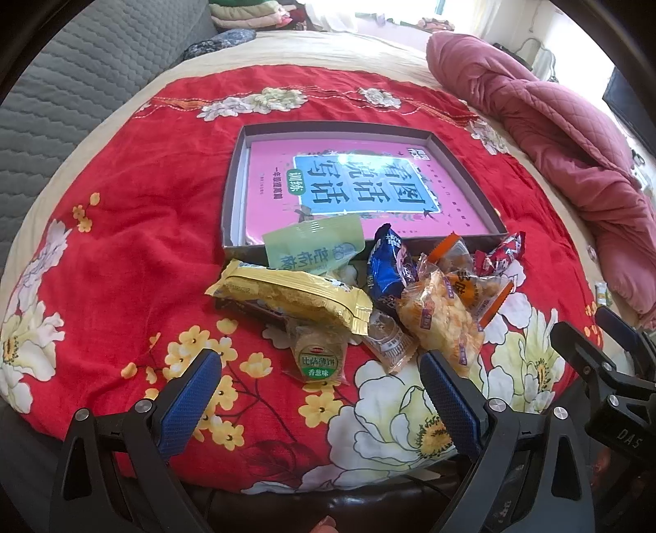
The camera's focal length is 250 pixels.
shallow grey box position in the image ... [235, 193]
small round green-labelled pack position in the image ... [318, 361]
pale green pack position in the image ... [314, 246]
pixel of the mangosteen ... mangosteen not found
